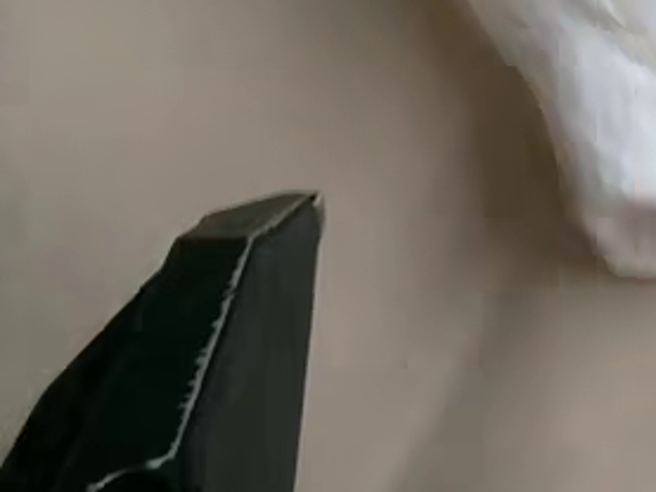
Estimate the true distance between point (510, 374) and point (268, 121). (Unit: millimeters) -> 48
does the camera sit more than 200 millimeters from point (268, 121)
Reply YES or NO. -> NO
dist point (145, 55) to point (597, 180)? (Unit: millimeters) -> 60
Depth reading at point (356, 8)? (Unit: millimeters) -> 122
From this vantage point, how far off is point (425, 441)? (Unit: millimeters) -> 124
